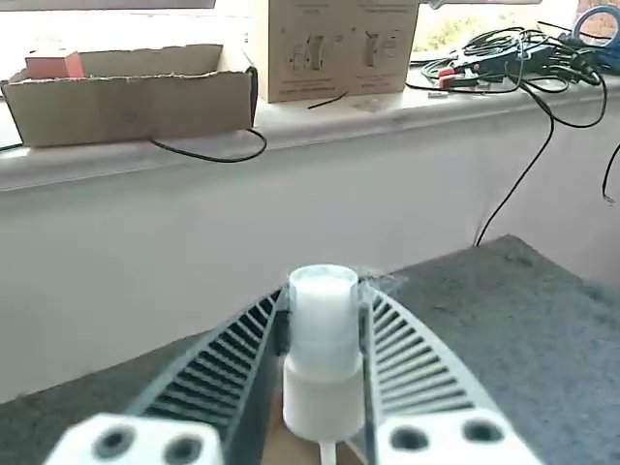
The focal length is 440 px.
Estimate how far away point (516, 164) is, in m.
0.68
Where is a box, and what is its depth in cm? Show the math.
Pixel: (170, 92)
Opposite edges: (8, 104), (251, 86)
Size in pixels = sqrt((251 - 8)^2 + (104 - 86)^2) = 244 px
Actual size ≈ 18.2 cm
Distance = focal length * actual size / size in pixels = 440 * 18.2 / 244 = 32.8 cm
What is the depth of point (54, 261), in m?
0.42
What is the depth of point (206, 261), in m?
0.50
